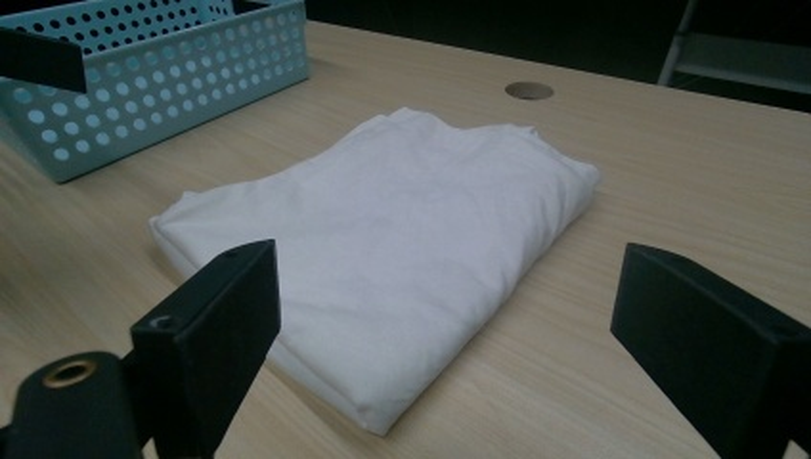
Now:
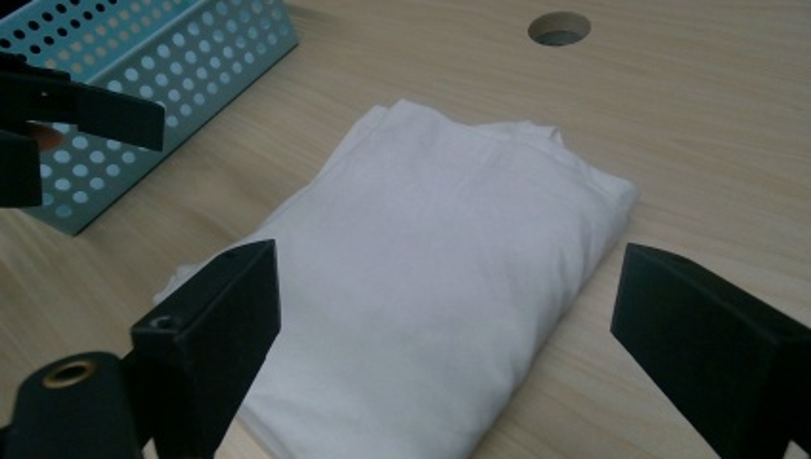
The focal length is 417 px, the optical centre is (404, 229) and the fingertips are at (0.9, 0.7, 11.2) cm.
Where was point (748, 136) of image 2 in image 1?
[679, 161]
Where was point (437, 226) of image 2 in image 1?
[433, 185]
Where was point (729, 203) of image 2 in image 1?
[670, 197]
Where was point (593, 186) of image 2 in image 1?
[566, 162]
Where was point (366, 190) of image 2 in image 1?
[370, 157]
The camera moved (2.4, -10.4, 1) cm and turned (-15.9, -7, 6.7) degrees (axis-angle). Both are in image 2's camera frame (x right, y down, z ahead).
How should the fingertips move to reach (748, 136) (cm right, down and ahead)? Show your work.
Same point in image 1: (679, 161)
Lens distortion: small
With the camera's turn undone = (679, 161) rotated by (15.9, 7, -6.7) degrees = (776, -25)
Parallax in y = -25 - 136 = -161 px
Pixels from centre = -25 - 229 = -254 px
Depth = (focal length * move down - pixels from centre * move ahead) / parallax = (417 * (-10.4) - (-254) * 1) / (-161) = (-4336.8 - (-254)) / (-161) = -4082.8 / (-161) = 25.4 cm
Right of the camera ~ 21.2 cm
Down from the camera ~ -5.7 cm
From the fingertips = (right, down, depth) - fingertips = (21.2, -5.7, 25.4) - (0.9, 0.7, 11.2) = (20.3, -6.4, 14.2) cm
Is that point where the fingertips would close? no
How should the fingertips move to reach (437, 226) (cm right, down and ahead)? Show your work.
Same point in image 1: (433, 185)
Lens distortion: small
With the camera's turn undone = (433, 185) rotated by (15.9, 7, -6.7) degrees = (476, 53)
Parallax in y = 53 - 226 = -173 px
Pixels from centre = 53 - 229 = -176 px
Depth = (focal length * move down - pixels from centre * move ahead) / parallax = (417 * (-10.4) - (-176) * 1) / (-173) = (-4336.8 - (-176)) / (-173) = -4160.8 / (-173) = 24.1 cm
Right of the camera = (x - centre x) * depth / focal length = (437 - 404) * 24.1 / 417 = 1.9 cm
Down from the camera = (y - centre y) * depth / focal length = (226 - 229) * 24.1 / 417 = -0.2 cm
From the fingertips = (right, down, depth) - fingertips = (1.9, -0.2, 24.1) - (0.9, 0.7, 11.2) = (1.0, -0.9, 12.9) cm
Is that point where the fingertips would close? no
